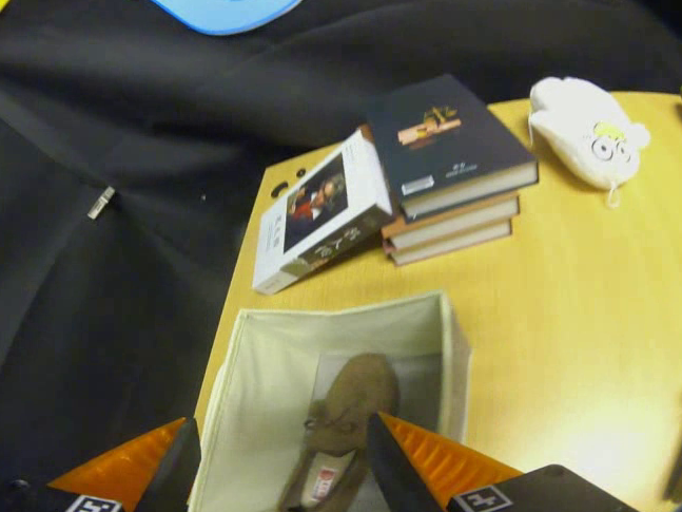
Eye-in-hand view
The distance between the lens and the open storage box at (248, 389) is 308 mm.
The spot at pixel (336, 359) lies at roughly 413 mm from the camera.
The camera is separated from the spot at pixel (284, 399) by 353 mm.
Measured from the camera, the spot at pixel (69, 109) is 576 mm away.
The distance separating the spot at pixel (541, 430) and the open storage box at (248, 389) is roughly 311 mm.
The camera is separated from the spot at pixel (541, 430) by 268 mm.
